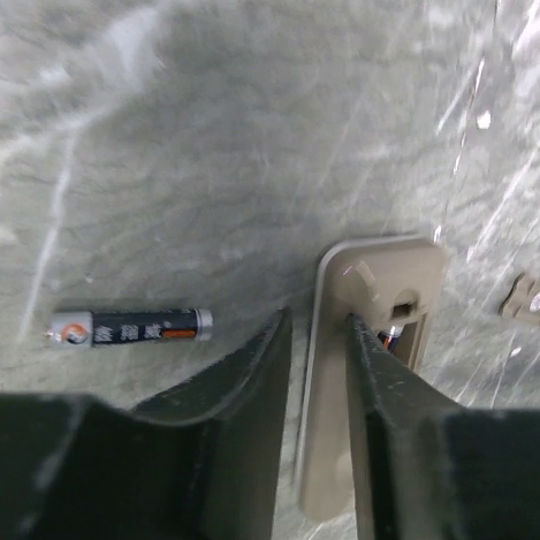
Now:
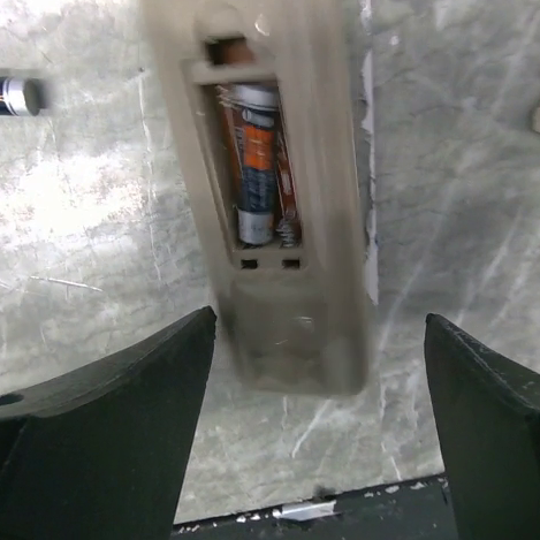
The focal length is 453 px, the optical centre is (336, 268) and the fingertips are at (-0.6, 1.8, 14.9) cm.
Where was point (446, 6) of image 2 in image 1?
[473, 249]
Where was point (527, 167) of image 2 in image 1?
[490, 335]
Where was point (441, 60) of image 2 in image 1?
[464, 278]
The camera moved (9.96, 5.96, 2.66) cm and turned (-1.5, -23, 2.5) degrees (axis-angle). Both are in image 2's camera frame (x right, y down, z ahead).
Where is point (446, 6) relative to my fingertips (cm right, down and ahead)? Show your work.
Same point in image 1: (473, 249)
Lens distortion: small
Without the rotation = (473, 249) rotated by (1.5, 23, -2.5) degrees = (713, 219)
Shift in x = 713 - 446 = 267 px
Pixels from centre = 713 - 336 = 377 px
Depth = (focal length * move right - pixels from centre * move ahead) / shift = (453 * 9.96 - 377 * 2.66) / 267 = (4511.88 - 1002.82) / 267 = 3509.06 / 267 = 13.1 cm
Right of the camera = (x - centre x) * depth / focal length = (446 - 336) * 13.1 / 453 = 3.2 cm
Down from the camera = (y - centre y) * depth / focal length = (6 - 268) * 13.1 / 453 = -7.6 cm
Offset = (right, down, depth) - fingertips = (3.2, -7.6, 13.1) - (-0.6, 1.8, 14.9) = (3.8, -9.4, -1.8) cm
Is that point where the fingertips would close? no
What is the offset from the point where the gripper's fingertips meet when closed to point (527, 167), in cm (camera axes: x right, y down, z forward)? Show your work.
Same point in image 1: (490, 335)
Lens distortion: small
Without the rotation = (490, 335) rotated by (1.5, 23, -2.5) degrees = (743, 326)
Shift in x = 743 - 527 = 216 px
Pixels from centre = 743 - 336 = 407 px
Depth = (focal length * move right - pixels from centre * move ahead) / shift = (453 * 9.96 - 407 * 2.66) / 216 = (4511.88 - 1082.62) / 216 = 3429.26 / 216 = 15.9 cm
Right of the camera = (x - centre x) * depth / focal length = (527 - 336) * 15.9 / 453 = 6.7 cm
Down from the camera = (y - centre y) * depth / focal length = (167 - 268) * 15.9 / 453 = -3.5 cm
Offset = (right, down, depth) - fingertips = (6.7, -3.5, 15.9) - (-0.6, 1.8, 14.9) = (7.3, -5.3, 1.0) cm
Is that point where the fingertips would close? no
